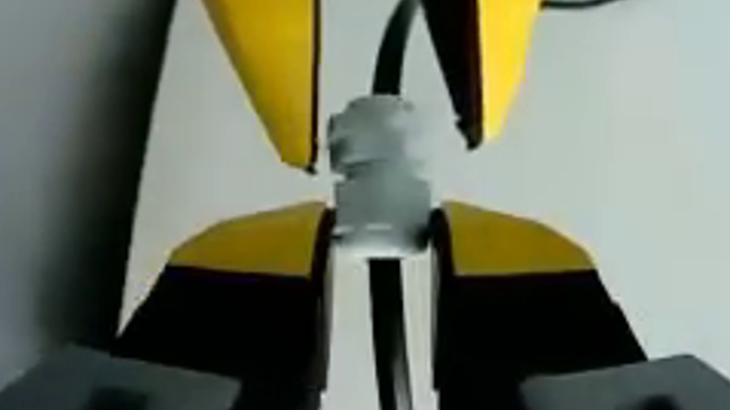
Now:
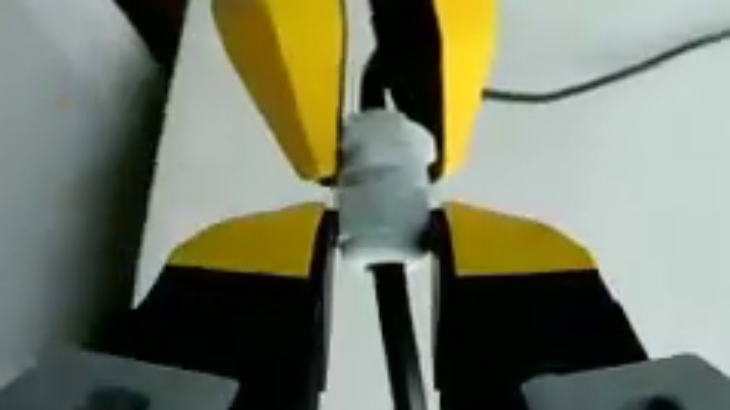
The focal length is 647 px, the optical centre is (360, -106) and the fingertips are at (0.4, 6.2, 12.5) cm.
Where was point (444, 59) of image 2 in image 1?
[480, 18]
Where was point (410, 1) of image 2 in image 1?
out of view
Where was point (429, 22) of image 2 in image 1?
out of view
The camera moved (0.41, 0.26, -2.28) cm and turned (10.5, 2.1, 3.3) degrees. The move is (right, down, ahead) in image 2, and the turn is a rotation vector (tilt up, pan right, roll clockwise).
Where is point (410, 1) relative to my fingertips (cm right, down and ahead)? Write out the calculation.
In image 1: out of view, so can't triangulate
Estimated depth ~ 15.3 cm
Right of the camera = (x - centre x) * depth / focal length = (410 - 360) * 15.3 / 647 = 1.2 cm
Down from the camera = (y - centre y) * depth / focal length = (1 - (-106)) * 15.3 / 647 = 2.5 cm
From the fingertips = (right, down, depth) - fingertips = (1.2, 2.5, 15.3) - (0.4, 6.2, 12.5) = (0.8, -3.7, 2.8) cm
Between the fingers? no
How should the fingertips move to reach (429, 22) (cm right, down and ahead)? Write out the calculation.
In image 1: out of view, so can't triangulate
Estimated depth ~ 14.7 cm
Right of the camera = (x - centre x) * depth / focal length = (429 - 360) * 14.7 / 647 = 1.6 cm
Down from the camera = (y - centre y) * depth / focal length = (22 - (-106)) * 14.7 / 647 = 2.9 cm
From the fingertips = (right, down, depth) - fingertips = (1.6, 2.9, 14.7) - (0.4, 6.2, 12.5) = (1.2, -3.3, 2.2) cm
Between the fingers? no
